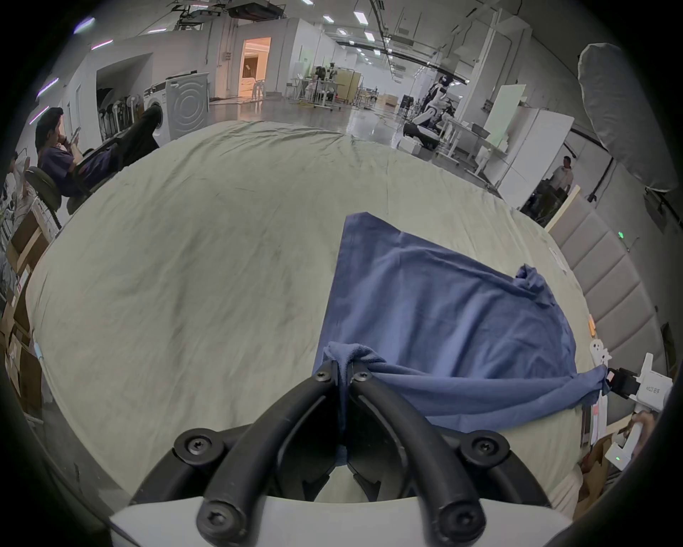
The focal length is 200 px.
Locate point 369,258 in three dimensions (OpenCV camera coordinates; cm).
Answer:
(4.0, -2.3, 29.5)

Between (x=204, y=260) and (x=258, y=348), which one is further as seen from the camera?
(x=204, y=260)

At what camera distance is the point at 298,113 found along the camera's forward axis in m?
3.262

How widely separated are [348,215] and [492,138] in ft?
13.161

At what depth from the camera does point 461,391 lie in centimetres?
12.5

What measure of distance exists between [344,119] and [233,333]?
15.022 ft

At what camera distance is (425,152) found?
2.834m

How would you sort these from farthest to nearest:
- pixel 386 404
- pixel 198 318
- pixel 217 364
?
pixel 198 318 → pixel 217 364 → pixel 386 404

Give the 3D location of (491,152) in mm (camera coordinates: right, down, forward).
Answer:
(2835, -2315, 2688)

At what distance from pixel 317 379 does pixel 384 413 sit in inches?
1.41

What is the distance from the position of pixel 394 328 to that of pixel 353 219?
0.187 meters

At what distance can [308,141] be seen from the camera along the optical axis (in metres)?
0.601

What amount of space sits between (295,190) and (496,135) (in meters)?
3.999

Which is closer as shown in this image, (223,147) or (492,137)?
(223,147)

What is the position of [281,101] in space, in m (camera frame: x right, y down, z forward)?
(-1.652, -4.770, 4.104)

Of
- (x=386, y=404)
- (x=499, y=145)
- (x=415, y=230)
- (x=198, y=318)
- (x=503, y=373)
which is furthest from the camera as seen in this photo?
(x=499, y=145)

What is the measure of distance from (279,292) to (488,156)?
14.687 feet

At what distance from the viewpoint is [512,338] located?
268 mm

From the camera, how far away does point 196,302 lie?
202 mm

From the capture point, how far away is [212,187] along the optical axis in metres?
0.343

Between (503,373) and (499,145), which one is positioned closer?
(503,373)

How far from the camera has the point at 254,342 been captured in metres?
0.194

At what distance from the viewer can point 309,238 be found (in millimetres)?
304
